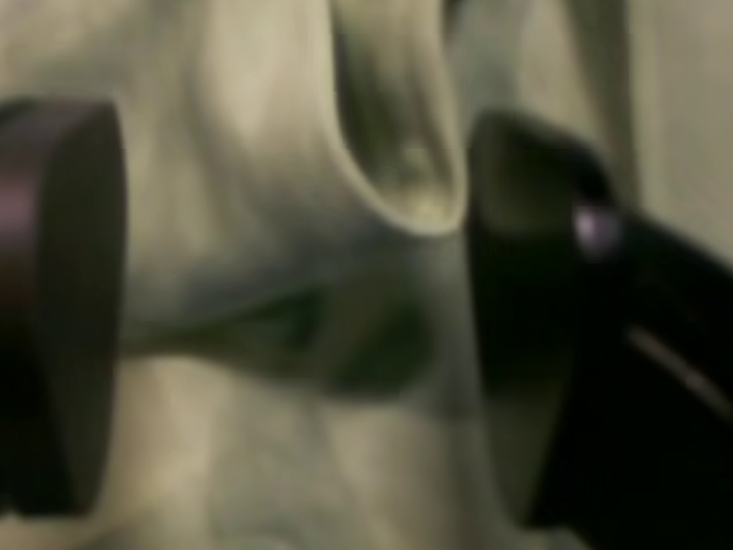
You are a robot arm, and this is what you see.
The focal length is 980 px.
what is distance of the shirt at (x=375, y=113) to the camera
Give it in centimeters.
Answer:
13.6 cm.
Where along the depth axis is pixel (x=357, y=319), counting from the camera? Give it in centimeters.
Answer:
14.3 cm.
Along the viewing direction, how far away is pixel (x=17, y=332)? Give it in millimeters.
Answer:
78 mm.
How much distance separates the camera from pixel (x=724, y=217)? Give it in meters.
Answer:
0.123 m.
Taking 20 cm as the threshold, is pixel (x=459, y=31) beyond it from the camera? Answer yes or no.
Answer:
No.
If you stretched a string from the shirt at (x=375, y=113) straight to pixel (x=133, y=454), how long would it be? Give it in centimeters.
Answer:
6.4 cm.
